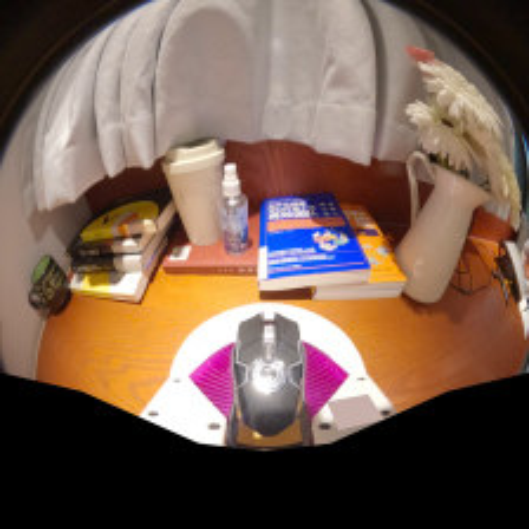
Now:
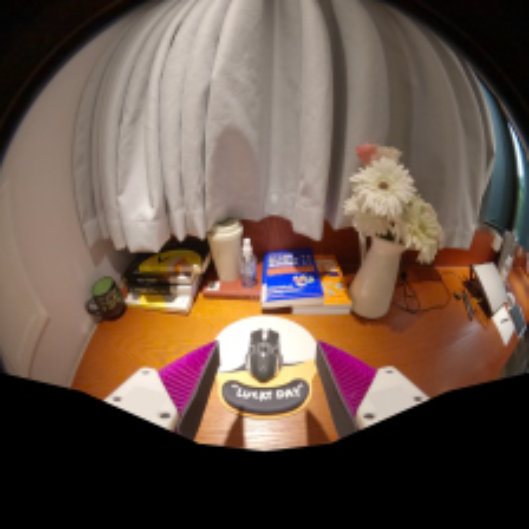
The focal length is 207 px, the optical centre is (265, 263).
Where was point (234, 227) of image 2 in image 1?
[209, 148]
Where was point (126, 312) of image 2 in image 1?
[70, 303]
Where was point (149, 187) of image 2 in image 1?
[73, 102]
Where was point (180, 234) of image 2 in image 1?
[110, 165]
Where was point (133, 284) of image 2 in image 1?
[76, 261]
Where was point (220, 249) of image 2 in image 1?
[184, 186]
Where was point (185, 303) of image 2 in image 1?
[135, 284]
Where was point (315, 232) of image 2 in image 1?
[361, 148]
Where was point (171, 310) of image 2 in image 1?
[117, 296]
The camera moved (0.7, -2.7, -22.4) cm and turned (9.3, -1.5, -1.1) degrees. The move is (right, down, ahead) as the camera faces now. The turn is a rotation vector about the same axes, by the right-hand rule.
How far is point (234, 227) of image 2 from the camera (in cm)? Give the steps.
Same point in image 1: (209, 148)
Lens distortion: too large to triangulate
Depth ≈ 48.1 cm
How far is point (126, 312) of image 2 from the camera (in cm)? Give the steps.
Same point in image 1: (70, 303)
Lens distortion: too large to triangulate
Depth ≈ 48.4 cm
